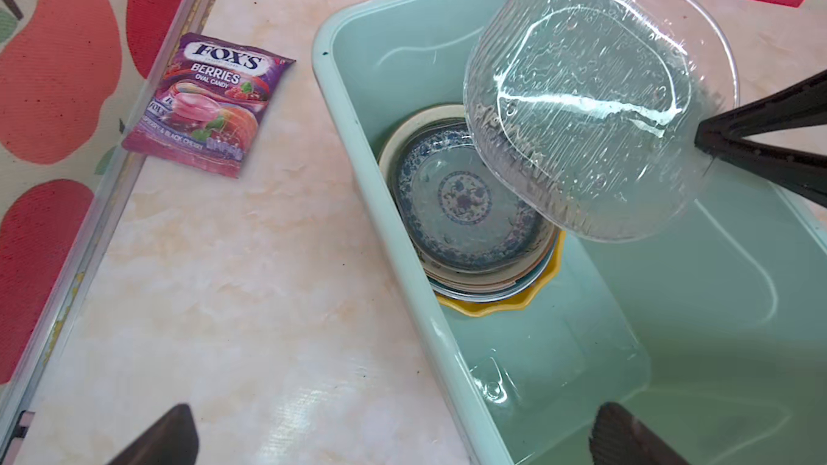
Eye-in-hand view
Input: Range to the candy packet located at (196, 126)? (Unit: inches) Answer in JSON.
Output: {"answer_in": 16.7}
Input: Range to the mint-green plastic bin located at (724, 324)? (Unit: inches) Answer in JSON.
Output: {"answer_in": 12.7}
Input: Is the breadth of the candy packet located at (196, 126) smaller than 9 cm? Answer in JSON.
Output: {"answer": false}
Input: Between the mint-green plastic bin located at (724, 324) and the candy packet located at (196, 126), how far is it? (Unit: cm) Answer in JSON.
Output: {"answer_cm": 50.4}
